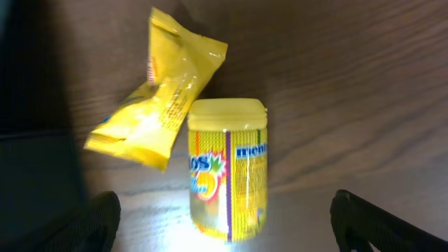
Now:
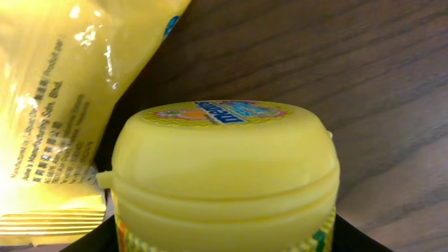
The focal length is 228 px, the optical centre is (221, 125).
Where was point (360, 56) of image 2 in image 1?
[294, 91]
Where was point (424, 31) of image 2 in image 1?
[321, 84]
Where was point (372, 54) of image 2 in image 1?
[299, 91]
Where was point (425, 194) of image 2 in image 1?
[324, 161]
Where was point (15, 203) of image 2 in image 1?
[142, 130]
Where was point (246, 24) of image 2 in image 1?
[246, 71]
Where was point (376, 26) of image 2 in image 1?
[301, 80]
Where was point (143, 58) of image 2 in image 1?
[204, 79]
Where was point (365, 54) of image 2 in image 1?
[296, 91]
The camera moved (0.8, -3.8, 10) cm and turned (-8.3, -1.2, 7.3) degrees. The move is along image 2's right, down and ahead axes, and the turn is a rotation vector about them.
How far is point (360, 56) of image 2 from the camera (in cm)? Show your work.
In image 1: (294, 91)
Lens distortion: small
Without the rotation = (294, 91) rotated by (8.3, 1.2, -7.3) degrees = (295, 46)
Shift in x = 295 - 360 = -65 px
Pixels from centre = 295 - 221 = 74 px
Depth = (focal length × move right - pixels from centre × move ahead) / shift = (228 × 0.8 - 74 × 10) / (-65) = (182.4 - 740) / (-65) = -557.6 / (-65) = 8.6 cm
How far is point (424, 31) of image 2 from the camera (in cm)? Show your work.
In image 1: (321, 84)
Lens distortion: small
Without the rotation = (321, 84) rotated by (8.3, 1.2, -7.3) degrees = (323, 35)
Shift in x = 323 - 424 = -101 px
Pixels from centre = 323 - 221 = 102 px
Depth = (focal length × move right - pixels from centre × move ahead) / shift = (228 × 0.8 - 102 × 10) / (-101) = (182.4 - 1020) / (-101) = -837.6 / (-101) = 8.3 cm
